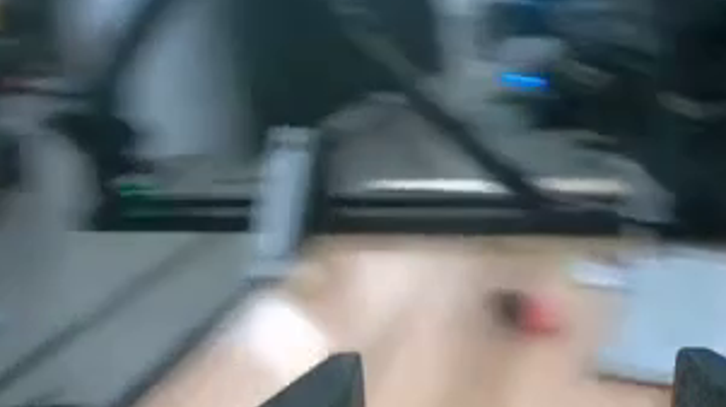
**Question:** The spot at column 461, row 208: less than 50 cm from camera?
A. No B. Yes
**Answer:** A. No

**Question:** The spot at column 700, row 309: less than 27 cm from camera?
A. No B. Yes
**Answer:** A. No

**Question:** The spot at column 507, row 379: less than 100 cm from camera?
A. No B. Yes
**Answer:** B. Yes

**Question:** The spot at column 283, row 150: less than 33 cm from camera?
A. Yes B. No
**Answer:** B. No

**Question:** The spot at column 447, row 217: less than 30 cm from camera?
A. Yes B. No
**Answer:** B. No

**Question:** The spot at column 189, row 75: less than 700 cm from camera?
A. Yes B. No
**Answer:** A. Yes

